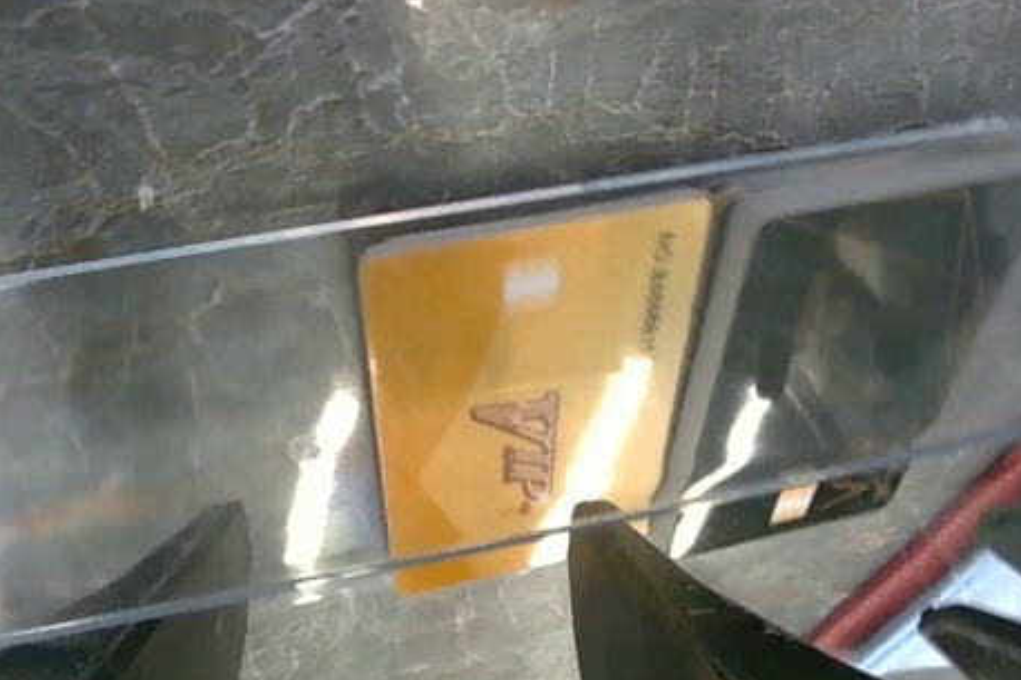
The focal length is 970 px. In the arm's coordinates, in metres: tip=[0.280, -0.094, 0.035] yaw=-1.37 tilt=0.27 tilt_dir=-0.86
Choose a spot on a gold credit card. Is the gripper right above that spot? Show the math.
Gold credit card: at (527, 313)
Spot straight below the gripper: (375, 417)
Offset right in the picture ≈ 0.025 m
Offset up in the picture ≈ 0.018 m
Picture right, in the arm's axes = (cos(yaw), sin(yaw)) = (cos(-1.37), sin(-1.37)) = (0.199, -0.980)
Picture up, in the arm's axes = (-sin(yaw), cos(yaw)) = (0.980, 0.199)
Move = offset right × picture right + offset up × picture up = 0.025 × (0.199, -0.980) + 0.018 × (0.980, 0.199) = (0.023, -0.021) m
New position = tip + move = (0.280, -0.094) + (0.023, -0.021) = (0.303, -0.115) m
Distance to move = √(0.023² + (-0.021)²) = 0.031 m
Lined up (within 0.02 m)? 0.031 ≥ 0.02, so no
